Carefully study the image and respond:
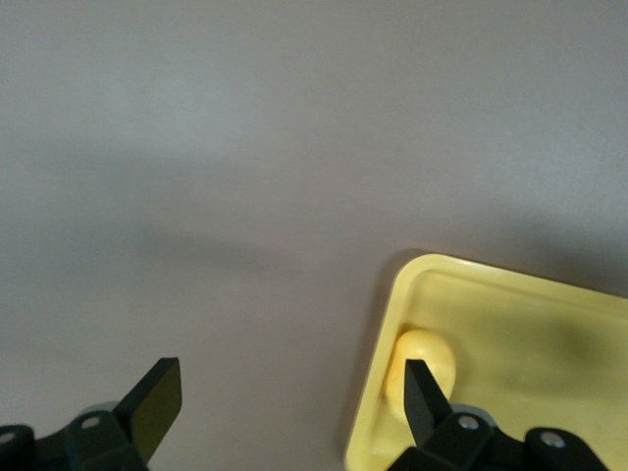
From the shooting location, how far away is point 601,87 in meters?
0.335

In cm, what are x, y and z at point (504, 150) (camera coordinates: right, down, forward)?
(17.5, -8.3, 35.3)

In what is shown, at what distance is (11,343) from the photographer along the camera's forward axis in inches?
18.25

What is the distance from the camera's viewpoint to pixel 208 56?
0.373 meters

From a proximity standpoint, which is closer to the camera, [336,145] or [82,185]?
[336,145]

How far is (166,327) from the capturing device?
1.416ft

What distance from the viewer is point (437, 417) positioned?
4.45 inches

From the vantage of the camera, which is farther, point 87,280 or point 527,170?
point 87,280

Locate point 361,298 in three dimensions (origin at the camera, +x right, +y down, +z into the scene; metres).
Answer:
(0.046, 0.062, 0.396)

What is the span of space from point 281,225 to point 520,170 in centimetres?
23.6

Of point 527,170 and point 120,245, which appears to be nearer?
point 527,170

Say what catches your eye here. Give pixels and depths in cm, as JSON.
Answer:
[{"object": "potato", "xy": [422, 343], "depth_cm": 36.2}, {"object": "tray", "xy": [510, 324], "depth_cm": 38.2}]

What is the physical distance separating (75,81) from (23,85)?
61 mm

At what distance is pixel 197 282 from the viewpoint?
0.417 m

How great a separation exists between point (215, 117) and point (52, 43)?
7.46 inches

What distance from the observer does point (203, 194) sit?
0.399 meters

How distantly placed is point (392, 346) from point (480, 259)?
12.3 cm

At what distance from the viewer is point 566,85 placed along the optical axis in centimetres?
33.7
